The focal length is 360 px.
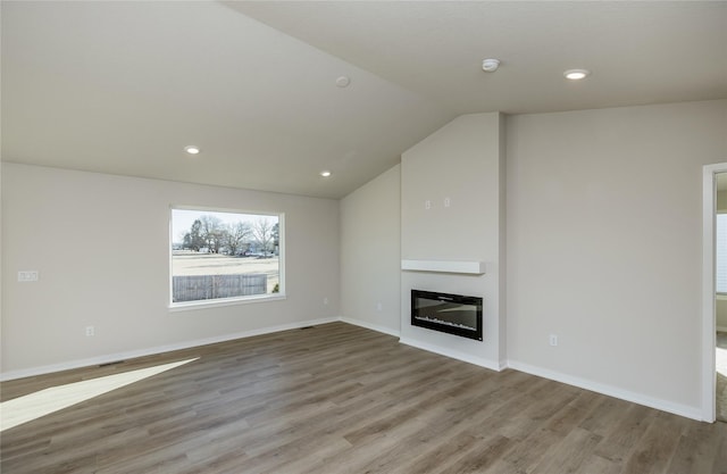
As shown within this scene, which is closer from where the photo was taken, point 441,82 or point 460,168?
point 441,82

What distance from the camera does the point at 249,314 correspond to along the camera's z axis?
5637 mm

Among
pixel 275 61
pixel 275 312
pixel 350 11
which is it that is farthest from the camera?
pixel 275 312

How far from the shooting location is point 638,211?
3.31m

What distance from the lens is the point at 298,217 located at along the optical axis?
6.27 meters

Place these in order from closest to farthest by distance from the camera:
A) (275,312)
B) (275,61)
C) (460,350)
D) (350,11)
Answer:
(350,11), (275,61), (460,350), (275,312)

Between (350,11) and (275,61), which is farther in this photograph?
(275,61)

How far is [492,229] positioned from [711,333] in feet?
6.64

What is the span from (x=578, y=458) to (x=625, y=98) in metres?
2.97

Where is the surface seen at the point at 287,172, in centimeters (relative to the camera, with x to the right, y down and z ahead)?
(-110, -94, 519)

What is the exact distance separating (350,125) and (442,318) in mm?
2646

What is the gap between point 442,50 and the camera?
2.66 m

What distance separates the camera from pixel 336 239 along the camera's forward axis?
6.80m

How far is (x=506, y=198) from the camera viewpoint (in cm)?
423

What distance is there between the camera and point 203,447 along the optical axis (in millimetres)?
2539

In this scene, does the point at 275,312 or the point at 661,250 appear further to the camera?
the point at 275,312

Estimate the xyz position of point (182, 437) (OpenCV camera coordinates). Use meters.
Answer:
(-1.36, 1.50, 2.68)

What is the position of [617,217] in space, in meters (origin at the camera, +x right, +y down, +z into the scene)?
(2.44, -0.19, 3.43)

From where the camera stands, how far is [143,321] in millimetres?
4672

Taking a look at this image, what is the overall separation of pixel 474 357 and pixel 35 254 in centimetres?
516

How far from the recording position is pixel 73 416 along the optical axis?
300 cm

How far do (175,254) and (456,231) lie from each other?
154 inches

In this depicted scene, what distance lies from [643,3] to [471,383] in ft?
10.8
